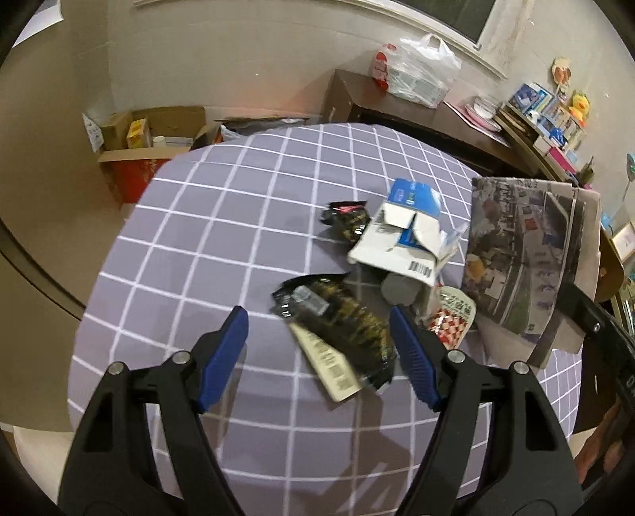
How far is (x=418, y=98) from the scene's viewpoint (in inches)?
26.47

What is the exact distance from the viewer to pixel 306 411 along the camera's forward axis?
0.112m

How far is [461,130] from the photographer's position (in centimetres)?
67.1

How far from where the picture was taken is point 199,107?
32.19 inches

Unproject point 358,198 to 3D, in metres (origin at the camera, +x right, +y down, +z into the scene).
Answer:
(0.036, -0.043, 0.220)

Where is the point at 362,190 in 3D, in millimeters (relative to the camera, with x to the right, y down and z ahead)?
(41, -53, 229)

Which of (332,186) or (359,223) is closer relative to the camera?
(359,223)

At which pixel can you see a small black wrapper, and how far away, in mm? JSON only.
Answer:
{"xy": [344, 218], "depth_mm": 174}

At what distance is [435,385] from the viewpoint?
0.062 m

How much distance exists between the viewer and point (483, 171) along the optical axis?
680 mm

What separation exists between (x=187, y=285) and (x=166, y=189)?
0.310ft

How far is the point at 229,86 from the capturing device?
2.544ft

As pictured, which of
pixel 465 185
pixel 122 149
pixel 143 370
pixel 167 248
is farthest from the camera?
pixel 122 149

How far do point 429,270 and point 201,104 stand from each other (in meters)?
1.073

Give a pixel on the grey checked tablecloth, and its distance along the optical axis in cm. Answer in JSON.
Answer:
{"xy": [222, 222], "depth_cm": 17.1}

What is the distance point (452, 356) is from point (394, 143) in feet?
0.998

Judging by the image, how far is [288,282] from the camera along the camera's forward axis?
14.4cm

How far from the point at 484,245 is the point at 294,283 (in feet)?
0.455

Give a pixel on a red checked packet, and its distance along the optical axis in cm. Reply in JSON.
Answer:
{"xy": [452, 318], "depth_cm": 14.5}

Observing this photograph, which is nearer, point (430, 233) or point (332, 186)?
point (430, 233)
